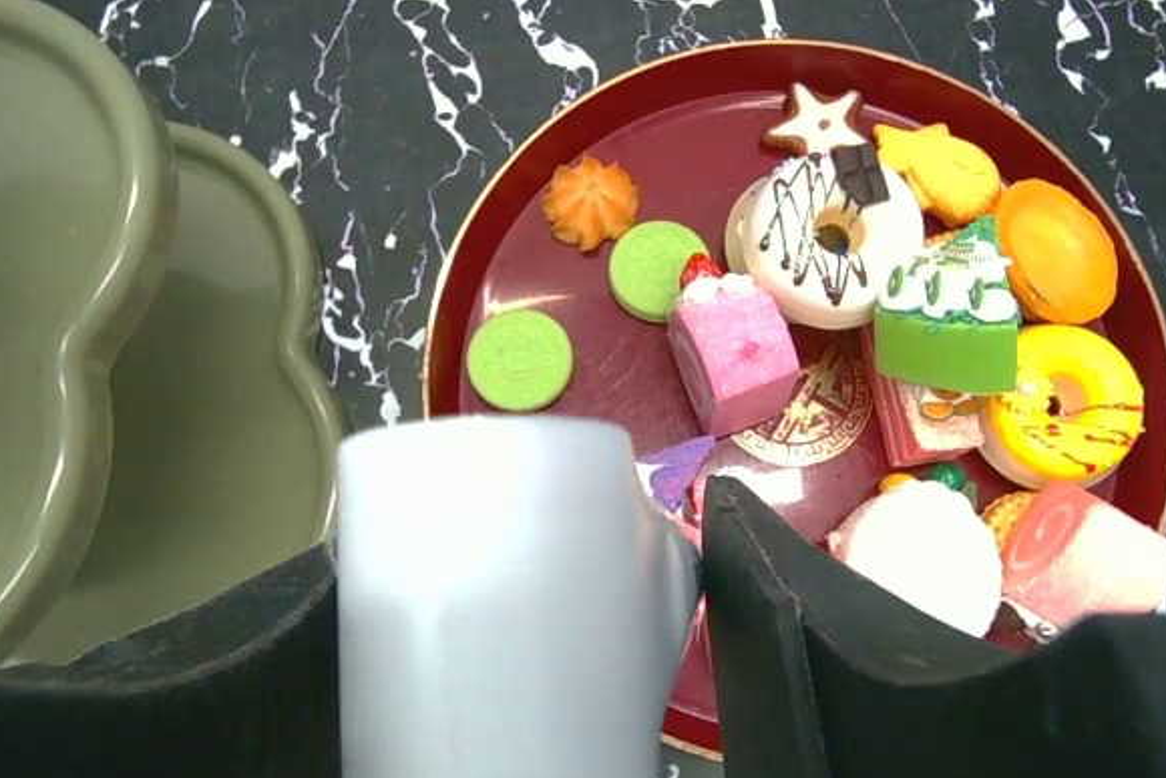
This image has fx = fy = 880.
<question>Pulled directly away from the camera, would the pink cake near (x=730, y=342) lead the way ahead of the white mug? Format: JSON</question>
<answer>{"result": "yes"}</answer>
<question>Would shoving the yellow donut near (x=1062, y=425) rightward bring it closer to the middle of the picture? Format: JSON</question>
<answer>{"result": "no"}</answer>
<question>Is the yellow donut's pixel column index in the image higher than the pink cake near (x=730, y=342)'s? Format: JSON</question>
<answer>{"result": "yes"}</answer>
<question>Of the two sideways gaps around the green cake near (x=943, y=308), is the gap to the left border the larger one? Format: JSON</question>
<answer>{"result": "yes"}</answer>
<question>If the pink cake near (x=730, y=342) is tapped gently on its left side as the camera sees it, so it shifts a bit, are the white mug and the pink cake near (x=730, y=342) further apart or closer together afterwards? Format: JSON</question>
<answer>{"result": "further apart"}</answer>
<question>Ranking the objects by how close they appear to the image's bottom edge, closest first, does the pink cake near (x=730, y=342) rank above the white mug? Format: JSON</question>
<answer>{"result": "no"}</answer>
